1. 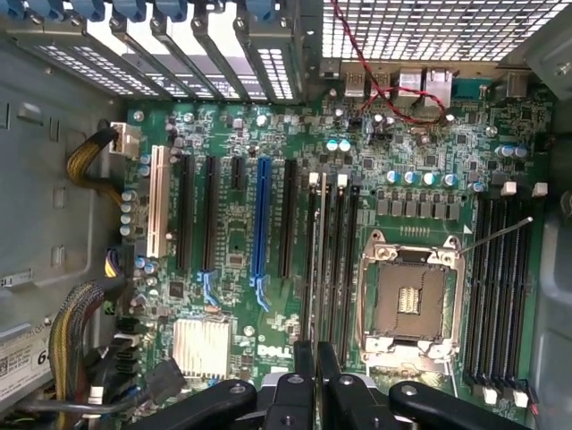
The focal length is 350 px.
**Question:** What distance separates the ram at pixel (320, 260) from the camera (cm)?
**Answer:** Roughly 26.8 cm.

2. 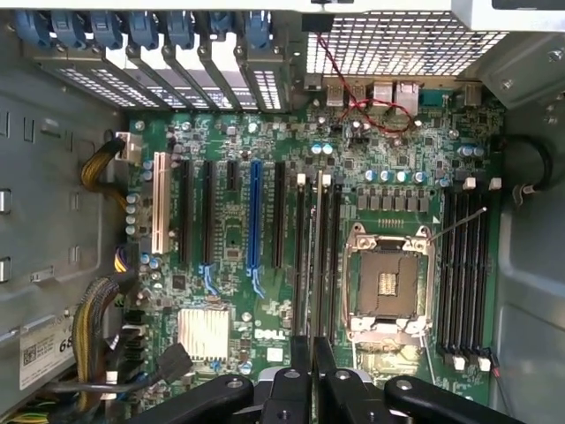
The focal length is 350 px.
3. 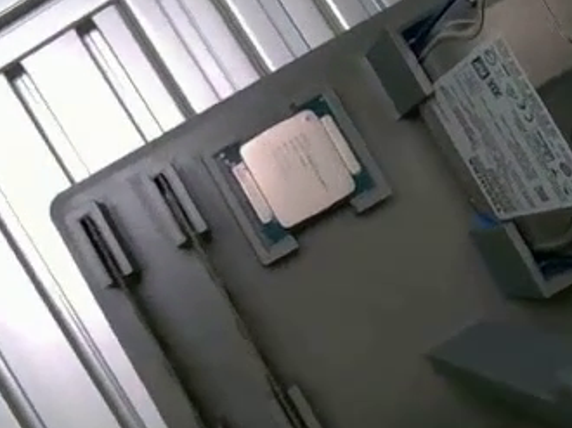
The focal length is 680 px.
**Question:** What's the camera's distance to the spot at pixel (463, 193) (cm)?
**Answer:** About 32.1 cm from the camera.

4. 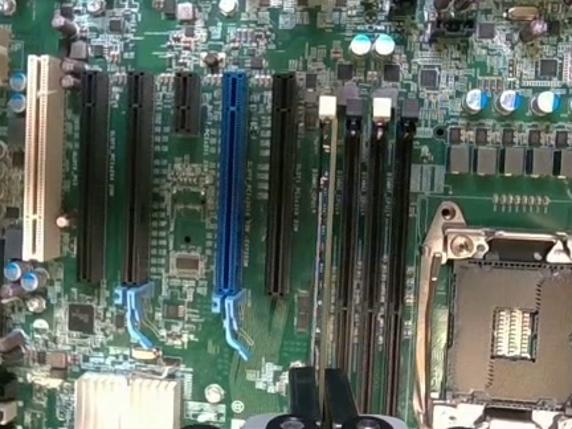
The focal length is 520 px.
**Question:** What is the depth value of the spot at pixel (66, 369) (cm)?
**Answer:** The spot at pixel (66, 369) sits about 23.5 cm away.

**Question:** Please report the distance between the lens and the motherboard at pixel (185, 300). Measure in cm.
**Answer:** The camera is 22.7 cm from the motherboard at pixel (185, 300).

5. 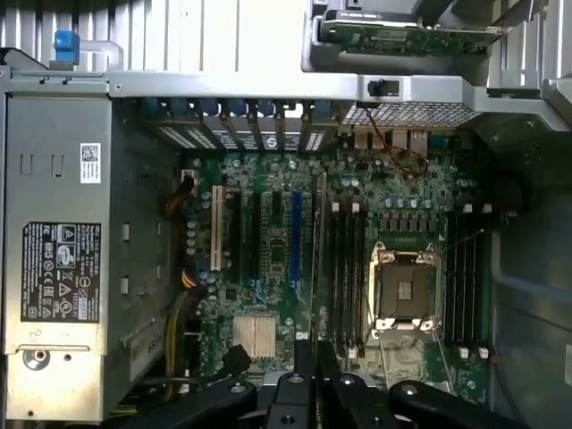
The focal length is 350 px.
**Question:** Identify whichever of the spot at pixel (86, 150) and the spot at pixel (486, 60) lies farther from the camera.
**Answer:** It would be the spot at pixel (486, 60).

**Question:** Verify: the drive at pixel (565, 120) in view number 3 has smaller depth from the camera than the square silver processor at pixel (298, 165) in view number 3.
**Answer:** Yes.

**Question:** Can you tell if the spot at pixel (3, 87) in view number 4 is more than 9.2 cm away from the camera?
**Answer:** Yes.

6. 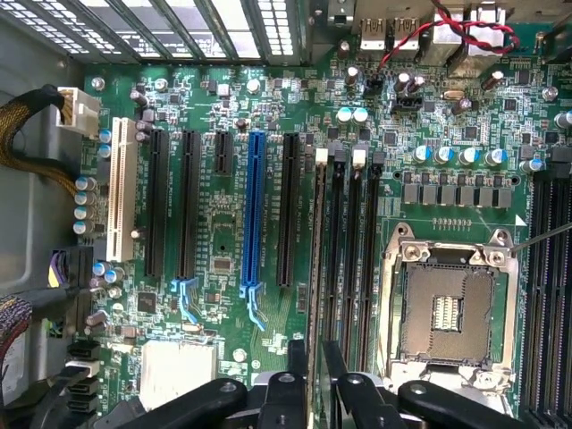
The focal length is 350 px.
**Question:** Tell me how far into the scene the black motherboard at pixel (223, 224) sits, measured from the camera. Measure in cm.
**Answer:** Roughly 21.8 cm from the viewpoint.

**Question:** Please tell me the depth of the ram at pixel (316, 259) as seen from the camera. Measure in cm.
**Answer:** Its depth is about 21.0 cm.

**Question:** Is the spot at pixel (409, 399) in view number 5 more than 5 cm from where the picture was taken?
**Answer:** Yes.

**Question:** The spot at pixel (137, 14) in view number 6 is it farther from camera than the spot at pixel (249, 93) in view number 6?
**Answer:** No.

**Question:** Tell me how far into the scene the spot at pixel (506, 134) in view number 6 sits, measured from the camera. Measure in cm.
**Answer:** It's roughly 20.2 cm from the lens.

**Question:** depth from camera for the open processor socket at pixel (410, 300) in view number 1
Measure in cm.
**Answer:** I'd say 26.6 cm.

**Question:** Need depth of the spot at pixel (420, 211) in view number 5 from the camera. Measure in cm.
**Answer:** I'd estimate 37.2 cm.

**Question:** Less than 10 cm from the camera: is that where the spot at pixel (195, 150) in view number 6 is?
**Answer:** No.

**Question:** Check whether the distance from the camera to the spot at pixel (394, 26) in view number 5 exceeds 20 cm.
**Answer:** Yes.

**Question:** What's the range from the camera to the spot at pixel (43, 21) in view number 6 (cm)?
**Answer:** It's about 17.4 cm away.

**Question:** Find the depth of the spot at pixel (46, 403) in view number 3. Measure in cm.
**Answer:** Roughly 30.1 cm.

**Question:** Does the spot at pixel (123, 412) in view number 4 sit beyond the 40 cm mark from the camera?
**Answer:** No.

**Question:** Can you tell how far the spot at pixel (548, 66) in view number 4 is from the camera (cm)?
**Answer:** Its depth is about 20.3 cm.

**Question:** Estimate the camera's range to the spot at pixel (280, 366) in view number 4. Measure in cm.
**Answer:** Approximately 22.4 cm.

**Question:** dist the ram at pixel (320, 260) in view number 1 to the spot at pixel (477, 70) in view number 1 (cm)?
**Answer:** It comes to 16.8 cm.

